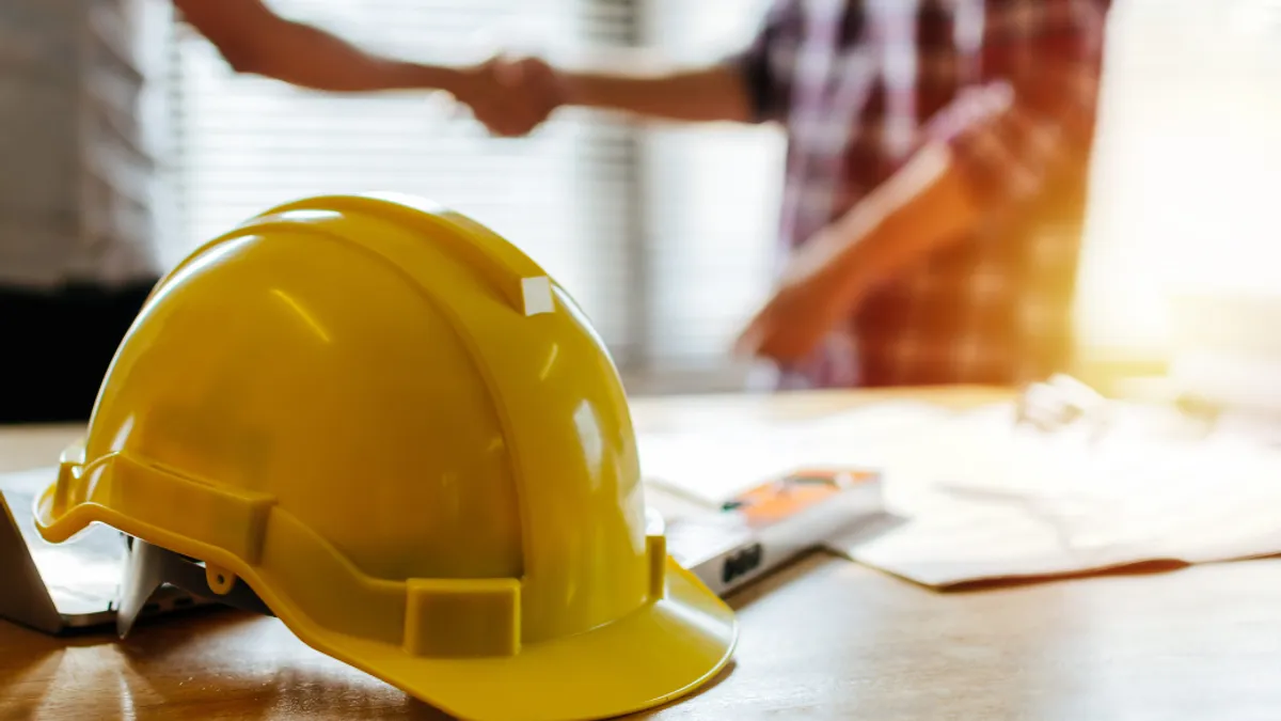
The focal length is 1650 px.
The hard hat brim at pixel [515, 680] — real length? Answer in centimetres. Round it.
26 cm
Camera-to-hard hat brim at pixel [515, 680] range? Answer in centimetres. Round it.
62 cm
